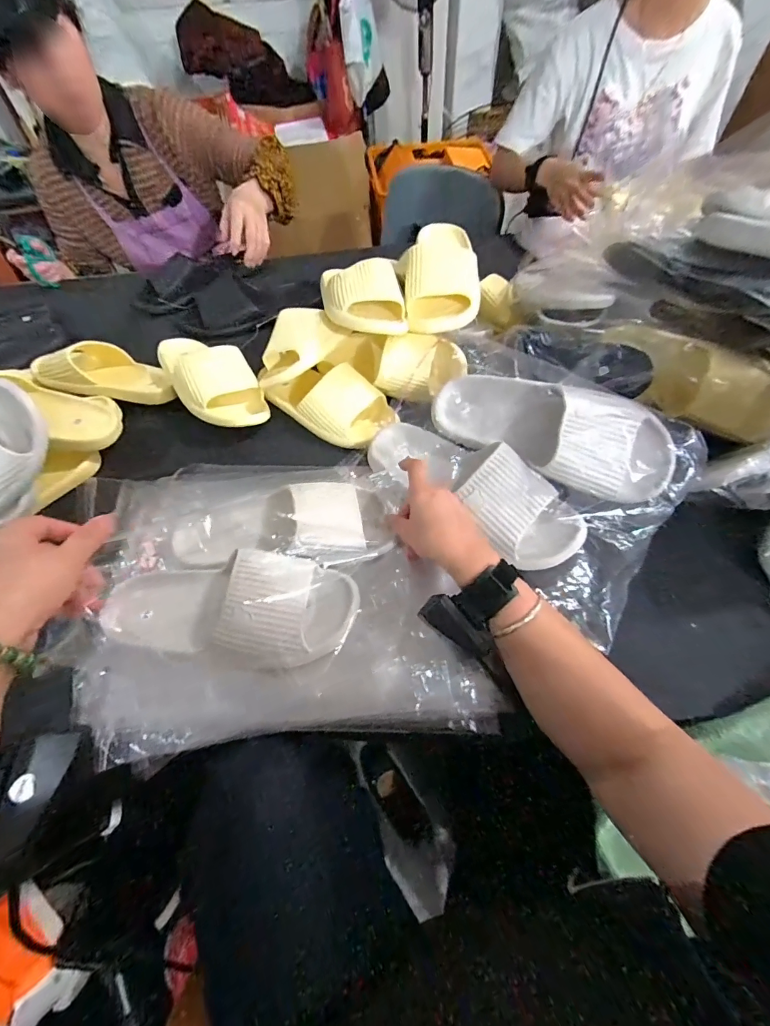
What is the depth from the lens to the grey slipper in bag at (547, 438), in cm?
46.8
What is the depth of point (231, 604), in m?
0.382
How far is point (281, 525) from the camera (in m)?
0.436
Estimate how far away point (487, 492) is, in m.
0.452
